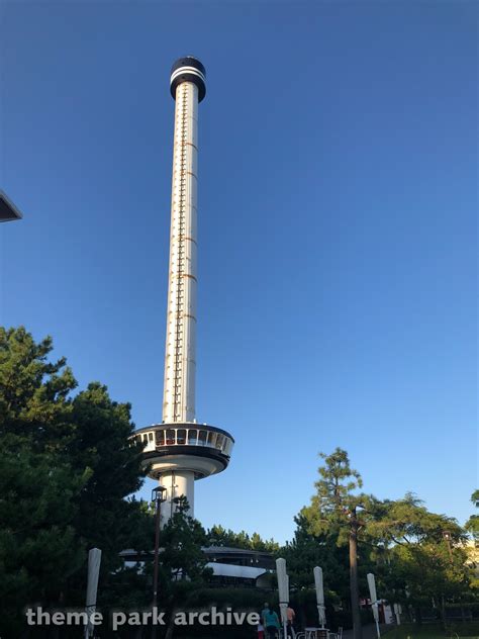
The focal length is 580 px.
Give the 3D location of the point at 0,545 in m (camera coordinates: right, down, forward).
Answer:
(-5.92, 5.60, 14.39)

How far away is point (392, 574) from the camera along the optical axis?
132 feet

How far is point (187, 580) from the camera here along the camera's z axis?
2694 centimetres

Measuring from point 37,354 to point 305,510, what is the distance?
59.2 ft

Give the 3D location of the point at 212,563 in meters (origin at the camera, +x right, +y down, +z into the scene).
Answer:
(-1.91, 17.42, 41.44)

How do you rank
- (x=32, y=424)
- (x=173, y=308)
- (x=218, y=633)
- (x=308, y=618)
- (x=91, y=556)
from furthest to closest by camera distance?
(x=173, y=308)
(x=308, y=618)
(x=218, y=633)
(x=32, y=424)
(x=91, y=556)

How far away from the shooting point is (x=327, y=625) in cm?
3928

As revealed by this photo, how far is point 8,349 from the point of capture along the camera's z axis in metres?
26.3

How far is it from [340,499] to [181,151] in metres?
49.7

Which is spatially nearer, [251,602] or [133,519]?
[133,519]

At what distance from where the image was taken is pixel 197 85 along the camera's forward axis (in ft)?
256

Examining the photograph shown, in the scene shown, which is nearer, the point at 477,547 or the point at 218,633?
the point at 218,633

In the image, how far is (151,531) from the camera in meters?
27.4

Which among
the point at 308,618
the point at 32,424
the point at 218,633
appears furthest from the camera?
the point at 308,618

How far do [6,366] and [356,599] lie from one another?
22479 mm

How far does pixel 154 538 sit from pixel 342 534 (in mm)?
11628

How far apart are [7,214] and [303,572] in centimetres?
3073

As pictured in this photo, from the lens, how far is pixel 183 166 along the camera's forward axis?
227ft

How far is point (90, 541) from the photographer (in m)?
23.4

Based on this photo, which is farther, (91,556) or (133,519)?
(133,519)

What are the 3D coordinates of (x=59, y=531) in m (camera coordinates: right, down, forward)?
(-5.22, 6.13, 16.80)

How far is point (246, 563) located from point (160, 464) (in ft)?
39.8

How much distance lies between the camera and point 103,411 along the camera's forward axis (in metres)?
26.0
